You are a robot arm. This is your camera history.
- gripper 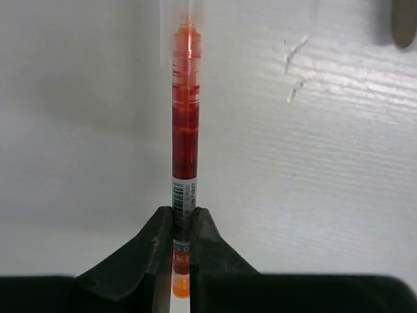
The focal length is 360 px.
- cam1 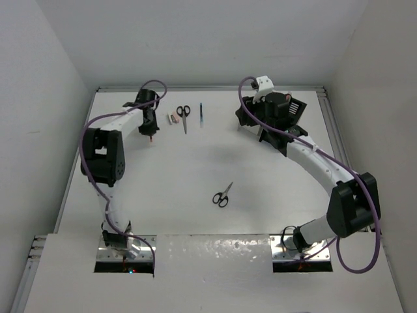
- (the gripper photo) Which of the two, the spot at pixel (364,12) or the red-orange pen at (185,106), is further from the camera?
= spot at pixel (364,12)
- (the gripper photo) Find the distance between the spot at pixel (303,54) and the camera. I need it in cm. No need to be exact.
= 16
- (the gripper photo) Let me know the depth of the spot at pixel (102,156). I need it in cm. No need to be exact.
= 18
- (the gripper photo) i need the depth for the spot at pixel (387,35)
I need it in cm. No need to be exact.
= 16
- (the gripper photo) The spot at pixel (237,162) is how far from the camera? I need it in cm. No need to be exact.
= 18
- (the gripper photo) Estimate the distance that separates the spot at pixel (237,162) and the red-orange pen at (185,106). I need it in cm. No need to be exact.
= 6
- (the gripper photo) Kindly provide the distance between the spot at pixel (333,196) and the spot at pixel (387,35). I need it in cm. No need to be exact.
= 8
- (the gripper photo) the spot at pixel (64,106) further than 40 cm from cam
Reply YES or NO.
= NO
